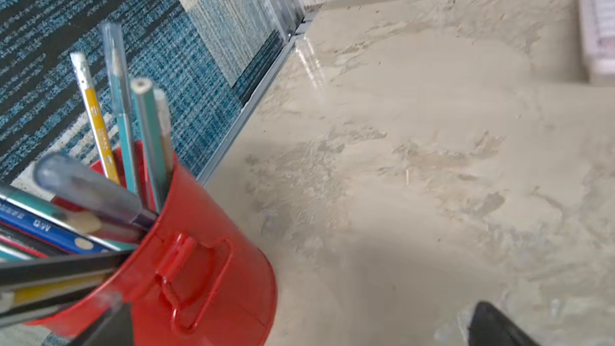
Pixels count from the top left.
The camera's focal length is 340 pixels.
<question>What lateral offset do the fingertips have to make up to be aligned with the red cup at <200, 302> (inches)? Count right as positive.</question>
<answer>-2.0</answer>
<question>distance from camera to the red cup at <200, 302> (inches)?</question>
<answer>6.8</answer>
